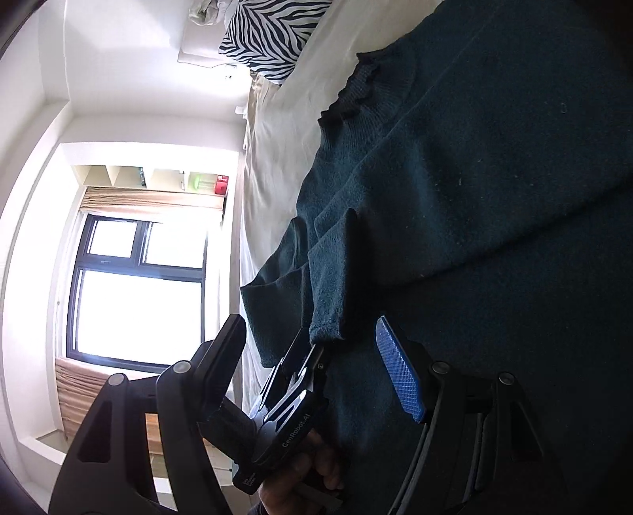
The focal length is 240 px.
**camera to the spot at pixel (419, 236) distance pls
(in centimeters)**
14.8cm.

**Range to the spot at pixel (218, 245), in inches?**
94.4in.

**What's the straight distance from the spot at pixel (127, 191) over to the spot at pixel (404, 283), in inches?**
109.1in.

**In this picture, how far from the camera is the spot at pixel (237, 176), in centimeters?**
184.2cm.

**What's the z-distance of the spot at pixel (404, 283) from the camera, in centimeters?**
15.8cm.

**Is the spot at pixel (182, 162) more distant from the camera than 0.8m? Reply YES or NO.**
YES.

